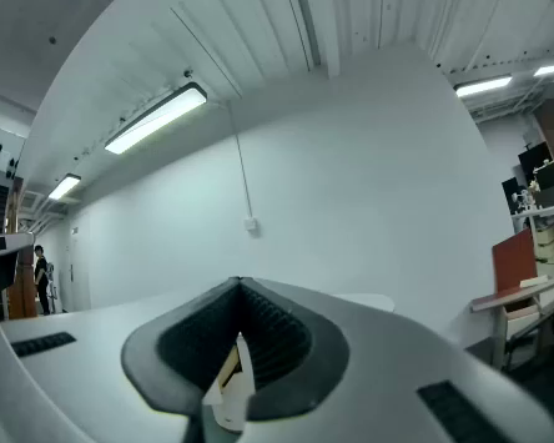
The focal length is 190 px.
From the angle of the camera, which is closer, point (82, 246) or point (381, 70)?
point (381, 70)

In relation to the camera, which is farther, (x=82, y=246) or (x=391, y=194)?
(x=82, y=246)

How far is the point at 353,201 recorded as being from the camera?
1.308 meters

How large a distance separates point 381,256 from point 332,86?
1398 millimetres

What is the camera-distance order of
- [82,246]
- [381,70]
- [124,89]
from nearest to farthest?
[124,89]
[381,70]
[82,246]

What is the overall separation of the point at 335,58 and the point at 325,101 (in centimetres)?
36.6

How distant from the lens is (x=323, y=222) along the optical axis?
135.3cm

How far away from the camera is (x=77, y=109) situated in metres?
0.974

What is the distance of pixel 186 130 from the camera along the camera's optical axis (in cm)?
175.9

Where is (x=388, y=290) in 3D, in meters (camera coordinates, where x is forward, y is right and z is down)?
(1.210, 0.752, 0.473)

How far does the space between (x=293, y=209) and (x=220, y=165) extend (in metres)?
0.787

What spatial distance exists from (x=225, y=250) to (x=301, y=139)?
110.4 centimetres

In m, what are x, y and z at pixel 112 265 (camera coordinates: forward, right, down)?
(1.952, -2.128, 0.680)

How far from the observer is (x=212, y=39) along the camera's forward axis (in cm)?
92.5

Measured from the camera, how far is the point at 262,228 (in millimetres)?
1464

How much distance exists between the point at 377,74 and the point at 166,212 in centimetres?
241.2

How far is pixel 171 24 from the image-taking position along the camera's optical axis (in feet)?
2.298

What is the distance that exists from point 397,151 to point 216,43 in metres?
1.572

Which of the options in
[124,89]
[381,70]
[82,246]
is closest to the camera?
[124,89]

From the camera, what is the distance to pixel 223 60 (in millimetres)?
1138

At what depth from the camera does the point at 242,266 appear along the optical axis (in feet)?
4.872

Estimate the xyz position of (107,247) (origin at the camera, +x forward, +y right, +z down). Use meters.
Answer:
(2.004, -2.293, 0.465)
